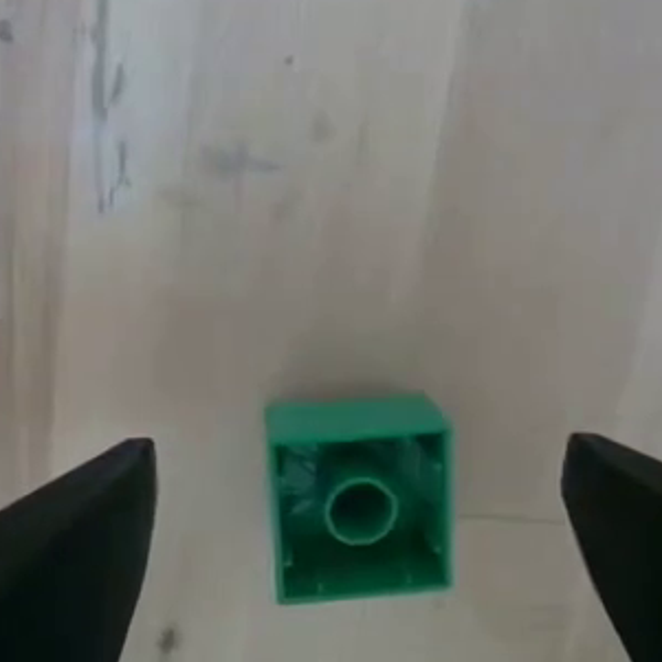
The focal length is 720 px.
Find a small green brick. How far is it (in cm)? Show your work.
Location: (355, 498)
Edges: (355, 398), (368, 595)
Span in the image = √((368 − 355)² + (595 − 398)²) = 197 px
Real span ≈ 3.5 cm
Distance from the camera = focal length × real span / span in the image = 720 × 3.5 / 197 = 12.8 cm
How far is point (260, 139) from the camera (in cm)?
12.7
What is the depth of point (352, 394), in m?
0.139
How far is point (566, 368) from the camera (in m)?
0.140
